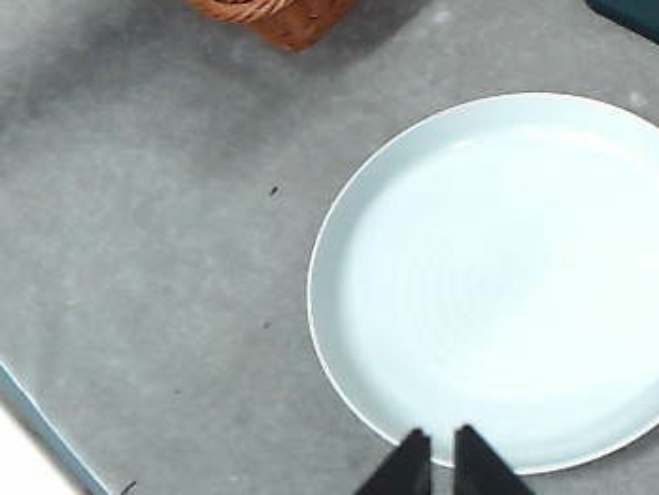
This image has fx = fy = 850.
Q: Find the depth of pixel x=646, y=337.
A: Estimated at 340 mm.
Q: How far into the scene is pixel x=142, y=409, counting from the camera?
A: About 407 mm from the camera.
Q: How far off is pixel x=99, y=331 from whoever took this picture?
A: Its depth is about 437 mm.
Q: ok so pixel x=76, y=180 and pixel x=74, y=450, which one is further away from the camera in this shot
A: Pixel x=76, y=180, it's more distant.
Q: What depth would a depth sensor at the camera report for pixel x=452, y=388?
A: 358 mm.
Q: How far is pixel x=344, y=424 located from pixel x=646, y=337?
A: Best guess: 134 mm.
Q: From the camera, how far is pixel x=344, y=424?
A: 370 mm from the camera.
